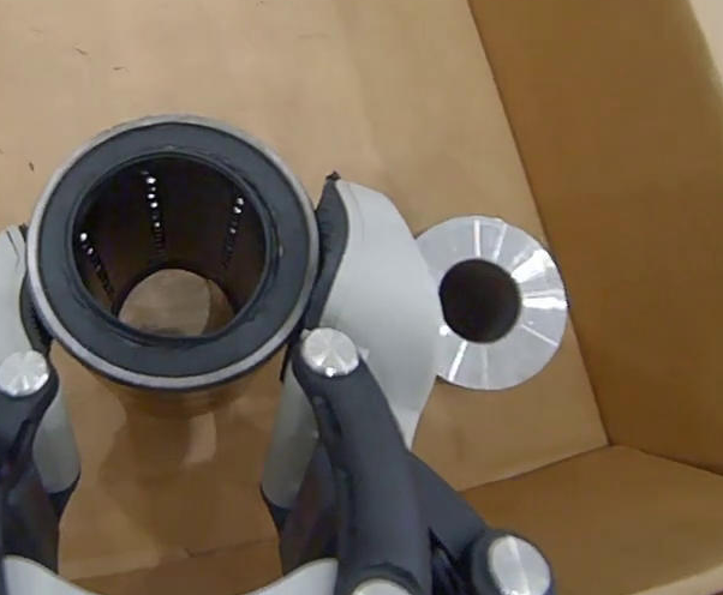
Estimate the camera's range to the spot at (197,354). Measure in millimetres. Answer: 99
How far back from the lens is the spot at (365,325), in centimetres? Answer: 10.3
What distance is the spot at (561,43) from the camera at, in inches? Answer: 6.7
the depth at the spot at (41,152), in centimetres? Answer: 15.5
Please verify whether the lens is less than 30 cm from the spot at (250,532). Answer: yes
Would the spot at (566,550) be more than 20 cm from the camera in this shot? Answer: no
